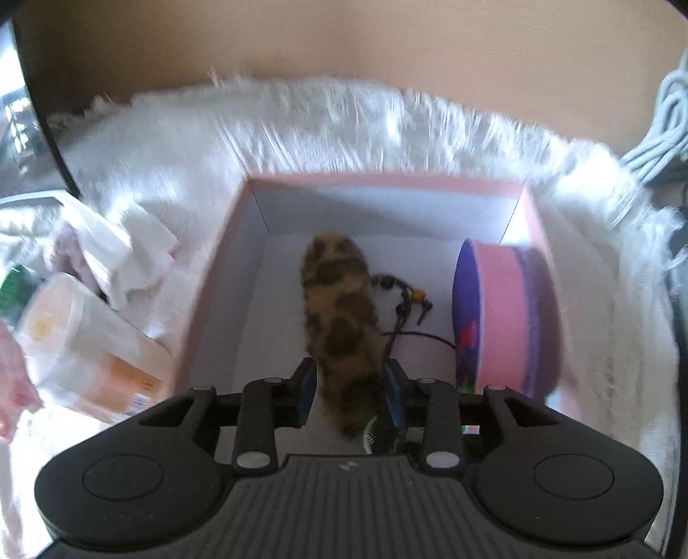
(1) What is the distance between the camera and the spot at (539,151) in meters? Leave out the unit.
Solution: 0.222
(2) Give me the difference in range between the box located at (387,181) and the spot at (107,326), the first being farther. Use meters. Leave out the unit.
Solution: 0.063
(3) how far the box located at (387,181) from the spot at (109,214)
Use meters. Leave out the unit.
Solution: 0.292
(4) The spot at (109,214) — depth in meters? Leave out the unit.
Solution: 0.265
